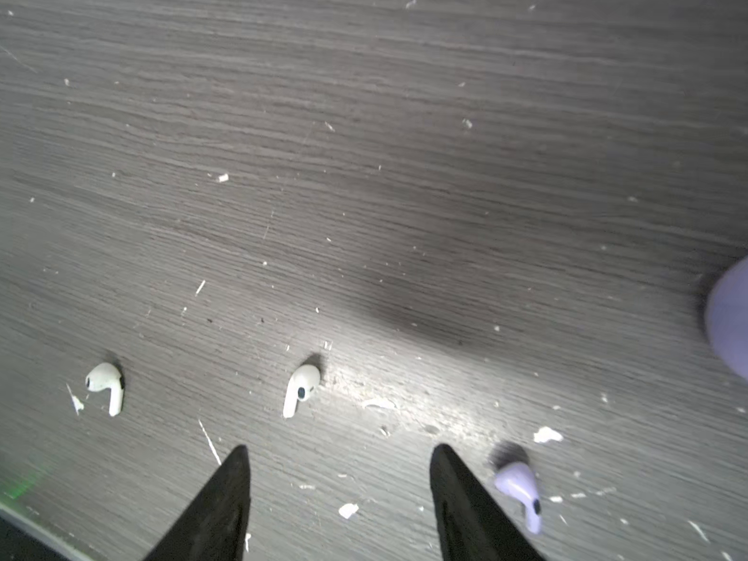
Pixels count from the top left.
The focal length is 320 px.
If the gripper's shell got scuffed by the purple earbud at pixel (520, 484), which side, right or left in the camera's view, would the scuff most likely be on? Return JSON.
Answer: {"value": "right"}
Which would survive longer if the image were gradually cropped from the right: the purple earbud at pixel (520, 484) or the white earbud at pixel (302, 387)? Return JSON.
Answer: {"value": "the white earbud"}
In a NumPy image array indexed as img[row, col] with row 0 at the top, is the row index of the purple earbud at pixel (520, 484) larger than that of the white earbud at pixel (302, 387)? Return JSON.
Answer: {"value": "yes"}
